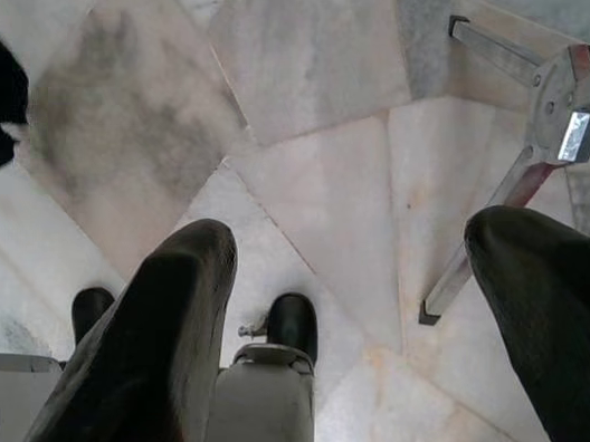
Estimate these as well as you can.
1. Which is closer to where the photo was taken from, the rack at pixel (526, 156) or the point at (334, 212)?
The rack at pixel (526, 156).
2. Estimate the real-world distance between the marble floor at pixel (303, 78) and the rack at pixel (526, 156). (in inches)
14.5 inches.
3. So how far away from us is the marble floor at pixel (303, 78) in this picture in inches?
25.5 inches.
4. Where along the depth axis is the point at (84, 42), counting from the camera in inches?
26.3 inches.
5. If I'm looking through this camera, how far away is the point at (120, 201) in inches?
26.1 inches.
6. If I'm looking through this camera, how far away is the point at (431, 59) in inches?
25.1 inches.
